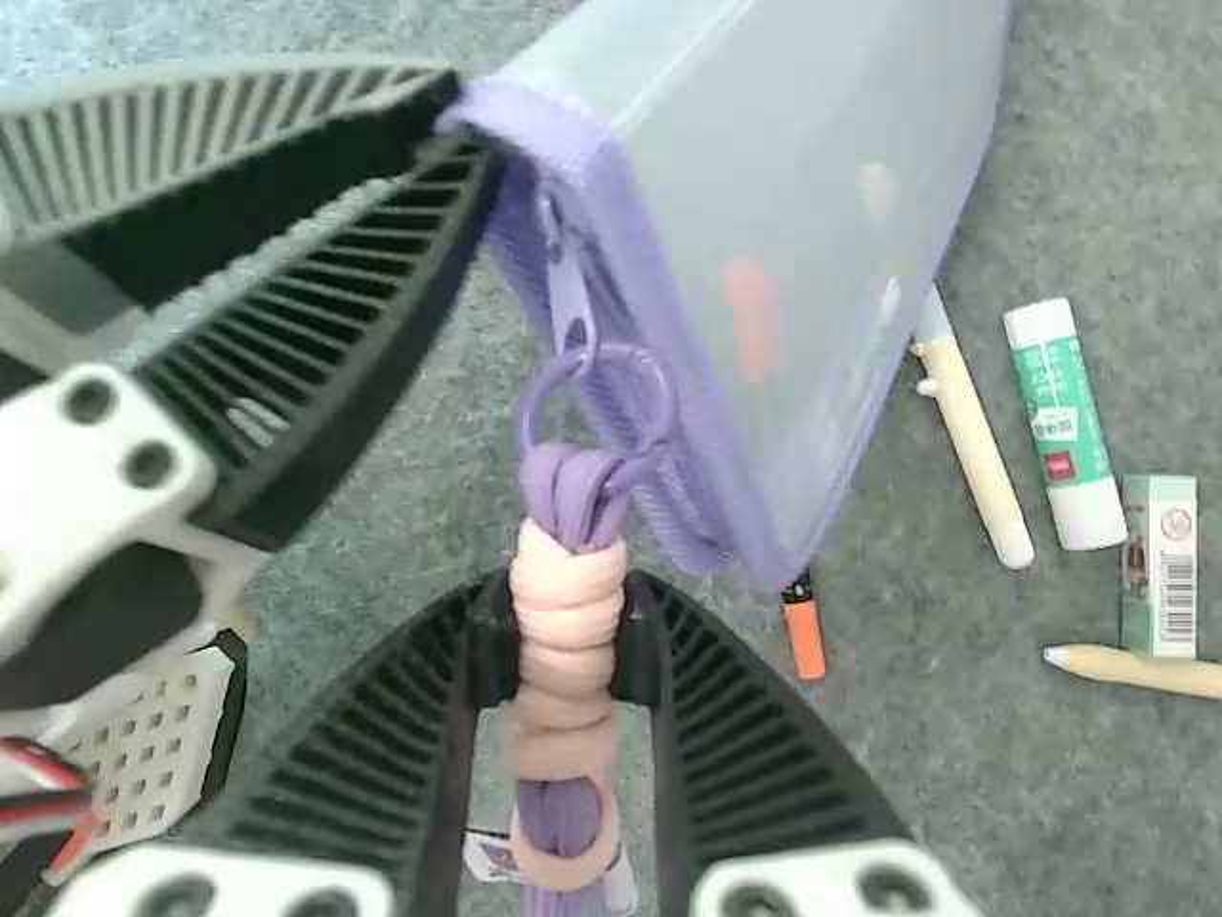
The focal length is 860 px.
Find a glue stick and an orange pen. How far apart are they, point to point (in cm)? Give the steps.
Glue stick: pixel (1079, 482), depth ≈ 27.5 cm
Orange pen: pixel (799, 606), depth ≈ 28.1 cm
Offset in the image plane ≈ 9.7 cm
Depth offset = 28.1 - 27.5 = 0.6 cm
Total distance = √(offset in the image plane² + depth offset²) = √(9.7² + 0.6²) = 9.7 cm
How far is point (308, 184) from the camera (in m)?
0.130
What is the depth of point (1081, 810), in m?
0.289
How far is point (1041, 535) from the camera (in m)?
0.292
